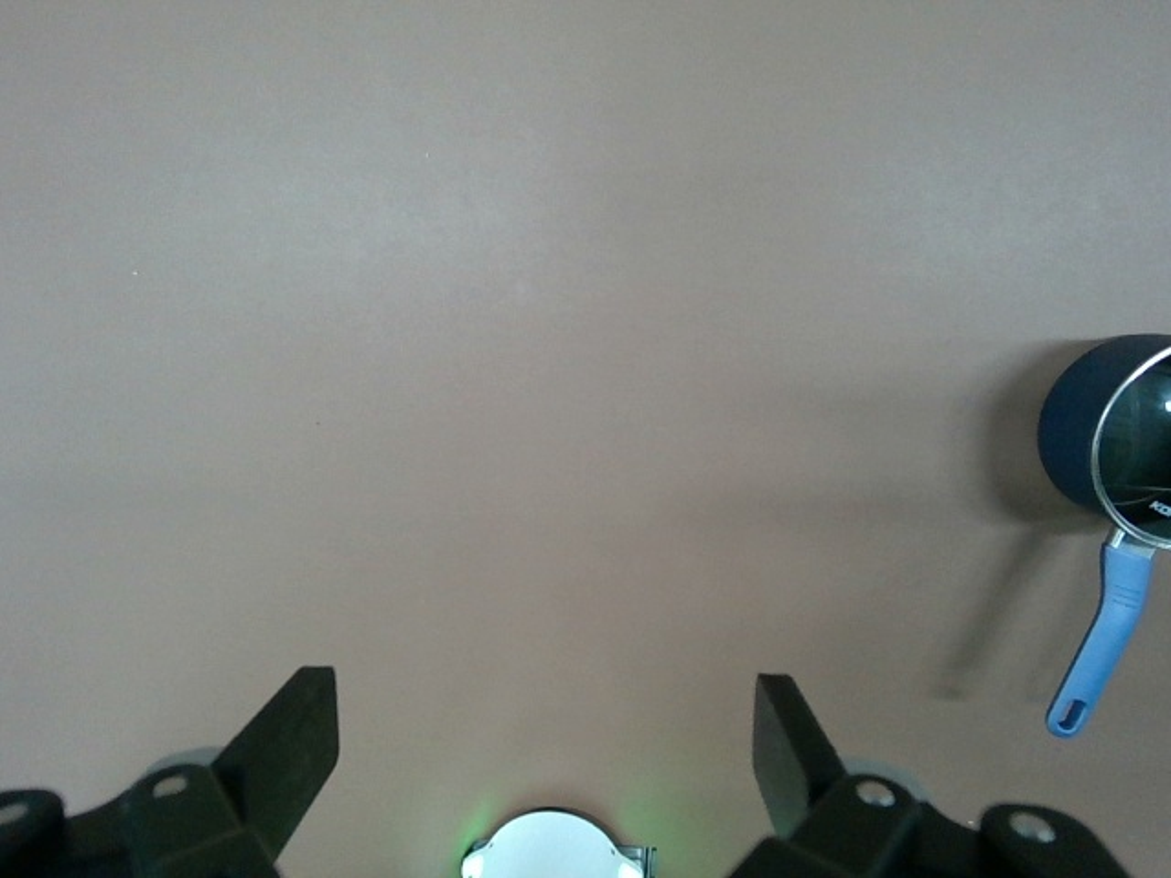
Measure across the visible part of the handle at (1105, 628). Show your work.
True size ≈ 17.0 cm
Endpoints: (1070, 736), (1135, 539)
Apparent size = sqrt((1135 - 1070)^2 + (736 - 539)^2) = 207 px
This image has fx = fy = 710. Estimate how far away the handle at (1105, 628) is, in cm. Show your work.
Distance = focal length * true size / apparent size = 710 * 17.0 / 207 = 58.3 cm
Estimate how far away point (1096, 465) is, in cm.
54.3
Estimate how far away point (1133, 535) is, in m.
0.551
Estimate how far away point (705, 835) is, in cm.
72.6
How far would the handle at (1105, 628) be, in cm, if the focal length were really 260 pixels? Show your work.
Distance = focal length * true size / apparent size = 260 * 17.0 / 207 = 21.4 cm
